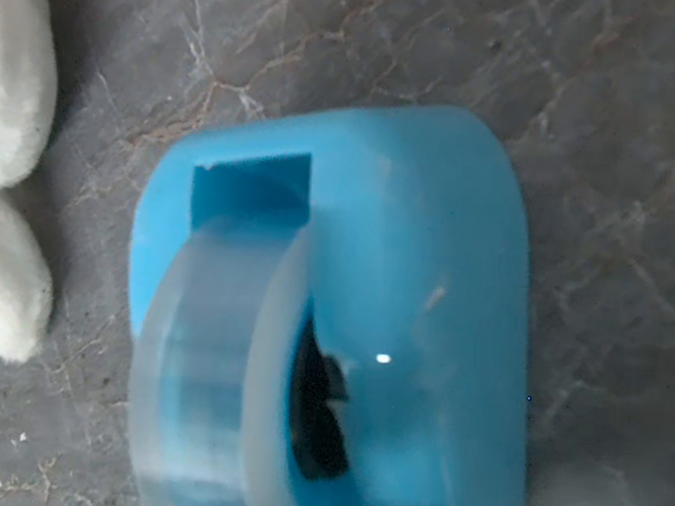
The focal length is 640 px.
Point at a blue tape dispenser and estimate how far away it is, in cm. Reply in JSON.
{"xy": [326, 234], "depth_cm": 8.6}
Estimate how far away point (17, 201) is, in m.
0.188
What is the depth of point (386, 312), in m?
0.083
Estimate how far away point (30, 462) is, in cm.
18.7
